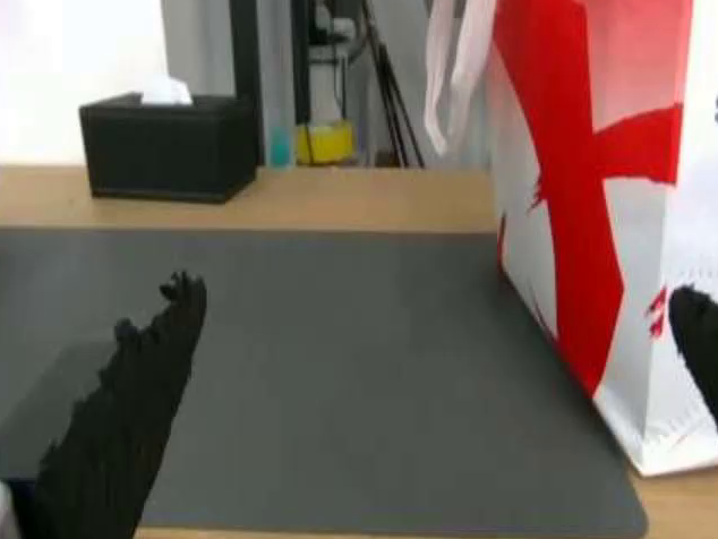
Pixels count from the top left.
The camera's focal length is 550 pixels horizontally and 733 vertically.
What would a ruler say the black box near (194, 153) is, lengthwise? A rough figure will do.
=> close to 233 millimetres
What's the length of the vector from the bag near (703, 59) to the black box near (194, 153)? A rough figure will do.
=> ~618 millimetres
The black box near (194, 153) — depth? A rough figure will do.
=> Close to 723 millimetres.
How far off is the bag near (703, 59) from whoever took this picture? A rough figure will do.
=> Estimated at 270 millimetres.
